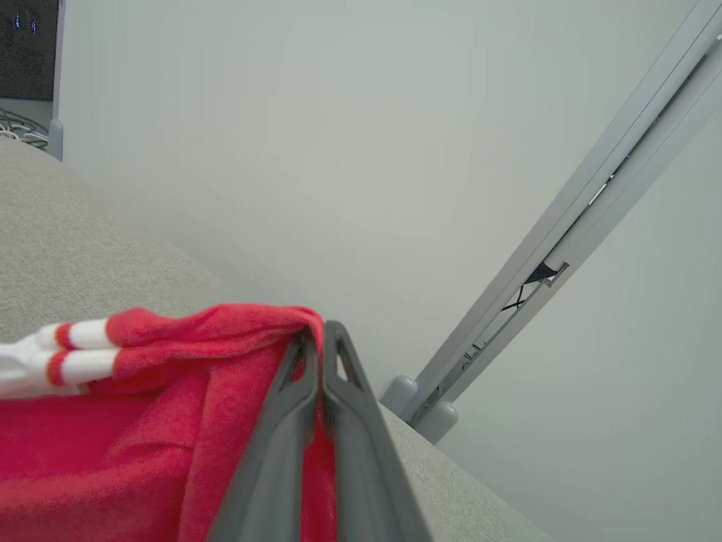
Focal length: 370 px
Input: What's the distance from my viewpoint to point column 476, row 351?
Output: 0.541 meters
Input: I'd like to know the distance between point column 505, row 380 and point column 247, row 271.
Output: 0.448 meters
Input: Find the real distance, not the image one, between point column 680, row 188 and point column 476, row 351.
Output: 0.286 meters
Input: Say the depth of point column 624, row 148.
Output: 0.432 meters
Input: how far is it point column 326, row 148 to point column 624, row 148
Output: 0.352 meters
Input: am i right that point column 680, row 188 is further from camera than point column 326, row 148
Output: no
